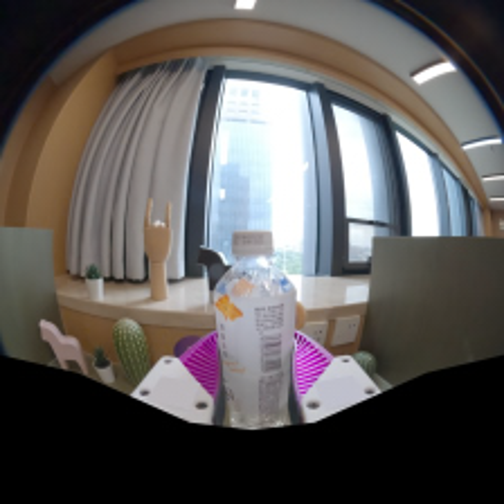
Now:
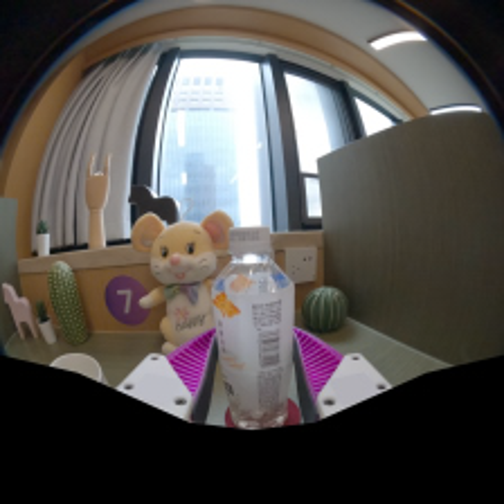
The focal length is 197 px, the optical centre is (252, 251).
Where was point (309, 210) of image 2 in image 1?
[350, 255]
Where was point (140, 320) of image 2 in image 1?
hidden
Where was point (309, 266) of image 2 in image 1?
[351, 332]
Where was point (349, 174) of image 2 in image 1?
[400, 264]
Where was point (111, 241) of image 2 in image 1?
hidden
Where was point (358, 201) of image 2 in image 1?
[402, 290]
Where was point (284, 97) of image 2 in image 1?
[334, 134]
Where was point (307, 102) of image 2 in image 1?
[353, 138]
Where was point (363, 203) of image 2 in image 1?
[405, 293]
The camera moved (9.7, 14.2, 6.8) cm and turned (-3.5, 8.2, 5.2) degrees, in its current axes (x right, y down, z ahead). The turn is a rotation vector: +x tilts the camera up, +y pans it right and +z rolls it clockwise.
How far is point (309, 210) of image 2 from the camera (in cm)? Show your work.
In image 1: (350, 255)
Lens distortion: too large to triangulate
Depth by eye ≈ 110.1 cm
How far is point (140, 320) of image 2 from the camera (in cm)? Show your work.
In image 1: hidden, so can't triangulate
Depth by eye ≈ 37.4 cm
